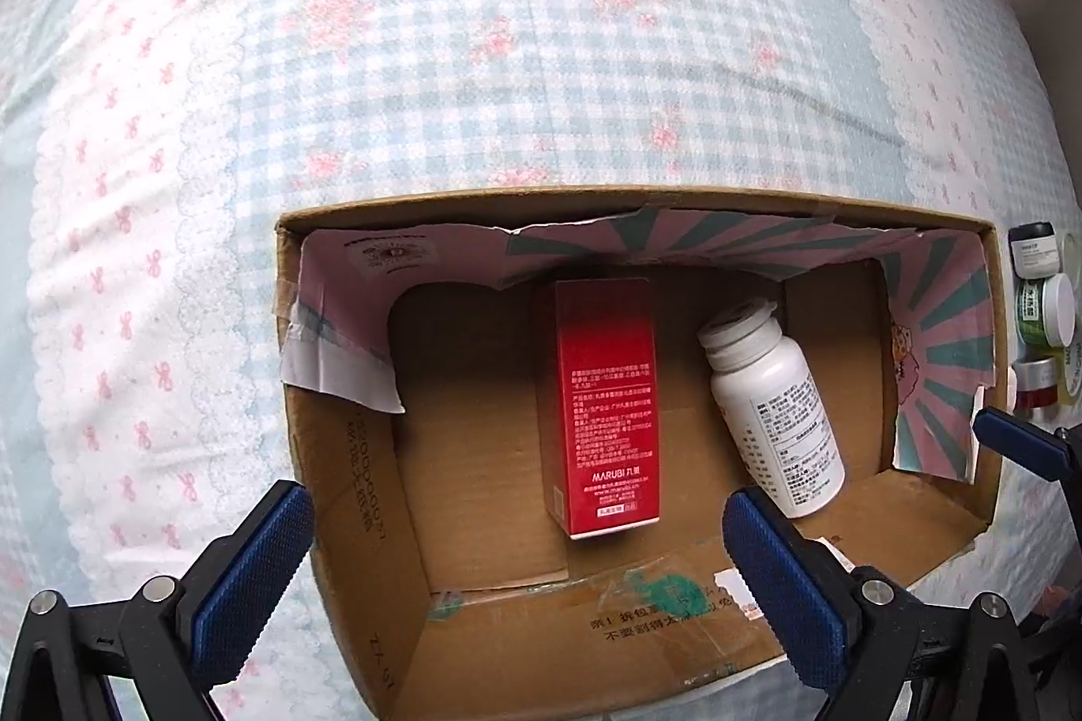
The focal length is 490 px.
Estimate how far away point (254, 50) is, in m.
0.205
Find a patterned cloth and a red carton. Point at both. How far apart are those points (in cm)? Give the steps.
Patterned cloth: at (189, 56), depth ≈ 20.0 cm
Red carton: at (597, 359), depth ≈ 18.8 cm
Offset across the image ≈ 28.9 cm
Depth offset = 20.0 − 18.8 = 1.2 cm
Straight-line distance = √(offset across the image² + depth offset²) = √(28.9² + 1.2²) = 28.9 cm
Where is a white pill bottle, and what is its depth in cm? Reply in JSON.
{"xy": [764, 388], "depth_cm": 19.7}
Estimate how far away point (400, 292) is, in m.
0.206
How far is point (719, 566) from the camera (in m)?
0.200
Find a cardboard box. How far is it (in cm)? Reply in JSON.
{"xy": [470, 616], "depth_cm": 19.8}
